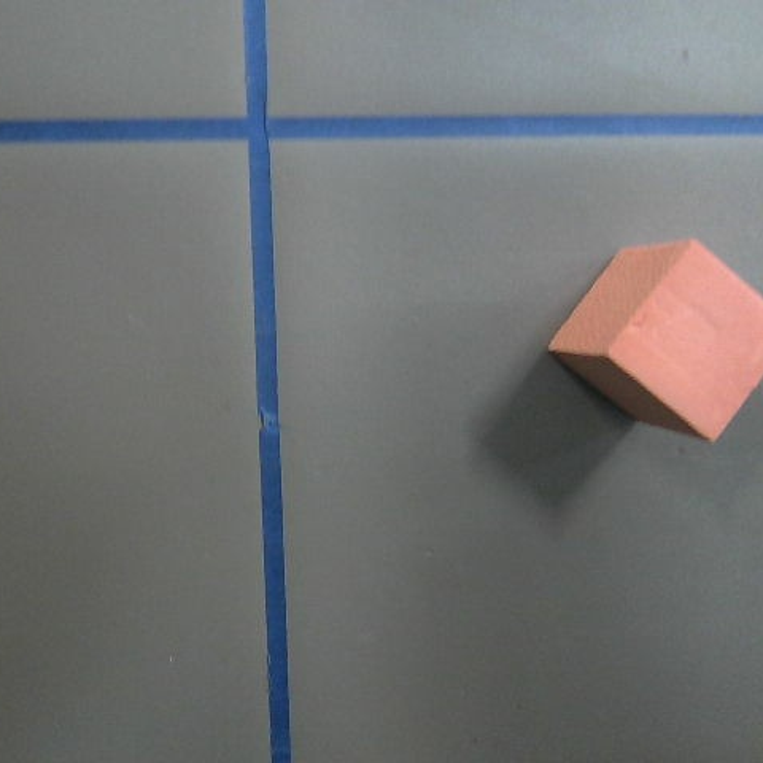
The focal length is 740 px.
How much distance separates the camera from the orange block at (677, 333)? 302 millimeters.
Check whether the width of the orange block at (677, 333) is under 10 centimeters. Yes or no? Yes.
